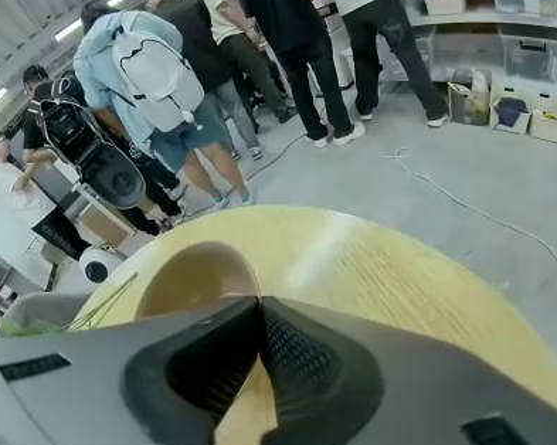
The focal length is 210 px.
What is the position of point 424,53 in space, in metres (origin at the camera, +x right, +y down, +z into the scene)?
(1.103, -1.186, 1.119)

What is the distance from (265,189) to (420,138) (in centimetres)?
108.6

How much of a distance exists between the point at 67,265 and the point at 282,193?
355.0 cm

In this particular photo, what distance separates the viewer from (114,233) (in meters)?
1.927

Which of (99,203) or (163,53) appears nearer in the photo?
(163,53)

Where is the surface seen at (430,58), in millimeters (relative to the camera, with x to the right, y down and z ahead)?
(1151, -1151, 1131)

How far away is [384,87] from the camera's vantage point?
5.519 feet

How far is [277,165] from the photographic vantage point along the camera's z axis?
5.385ft

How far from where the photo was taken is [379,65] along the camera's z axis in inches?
45.71

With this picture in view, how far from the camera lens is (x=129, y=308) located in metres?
0.243

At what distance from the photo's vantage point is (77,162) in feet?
3.233

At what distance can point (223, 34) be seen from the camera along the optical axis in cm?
135.5

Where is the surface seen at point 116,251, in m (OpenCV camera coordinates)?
(-1.325, 0.278, 1.515)

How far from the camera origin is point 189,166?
4.265 ft

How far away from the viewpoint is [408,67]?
956mm

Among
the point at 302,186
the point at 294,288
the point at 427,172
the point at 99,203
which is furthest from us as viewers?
the point at 99,203

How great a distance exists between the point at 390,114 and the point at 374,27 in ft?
2.225

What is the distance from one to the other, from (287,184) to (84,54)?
4.559 feet

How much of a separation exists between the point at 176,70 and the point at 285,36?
63.3cm

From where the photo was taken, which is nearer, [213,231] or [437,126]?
[213,231]

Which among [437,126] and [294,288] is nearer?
[294,288]

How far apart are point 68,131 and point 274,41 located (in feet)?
4.528

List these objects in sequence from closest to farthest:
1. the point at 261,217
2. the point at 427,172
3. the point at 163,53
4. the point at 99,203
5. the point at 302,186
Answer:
the point at 261,217, the point at 163,53, the point at 427,172, the point at 302,186, the point at 99,203
